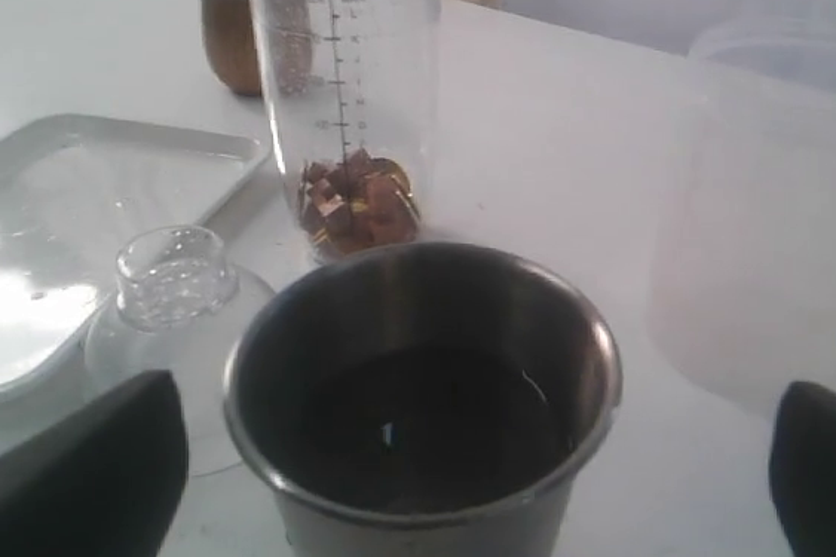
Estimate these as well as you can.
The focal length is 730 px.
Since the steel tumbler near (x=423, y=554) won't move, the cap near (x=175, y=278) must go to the right in the image to meet it.
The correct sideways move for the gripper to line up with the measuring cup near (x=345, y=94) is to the left.
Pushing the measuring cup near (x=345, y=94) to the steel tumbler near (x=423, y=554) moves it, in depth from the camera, closer
